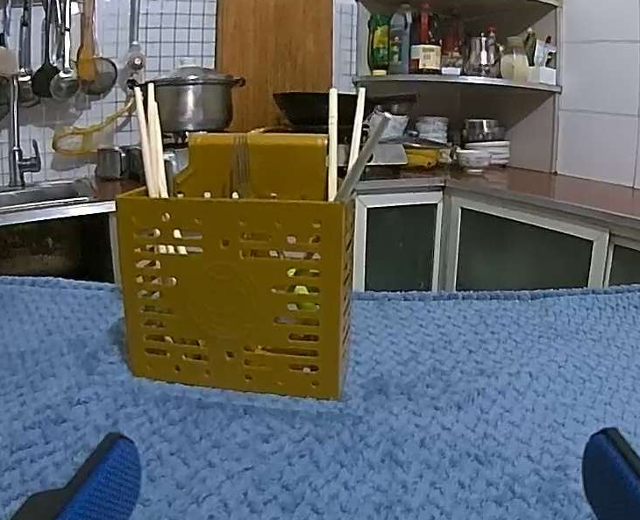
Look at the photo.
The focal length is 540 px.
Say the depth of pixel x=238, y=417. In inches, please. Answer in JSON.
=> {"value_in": 12.6}
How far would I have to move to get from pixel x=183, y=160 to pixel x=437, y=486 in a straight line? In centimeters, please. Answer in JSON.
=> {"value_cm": 106.6}
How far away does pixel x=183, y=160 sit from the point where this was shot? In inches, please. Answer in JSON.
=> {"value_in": 47.0}
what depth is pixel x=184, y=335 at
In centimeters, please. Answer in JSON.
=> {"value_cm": 35.1}
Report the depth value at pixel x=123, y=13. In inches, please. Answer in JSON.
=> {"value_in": 58.2}
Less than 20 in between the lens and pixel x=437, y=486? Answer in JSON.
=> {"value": true}
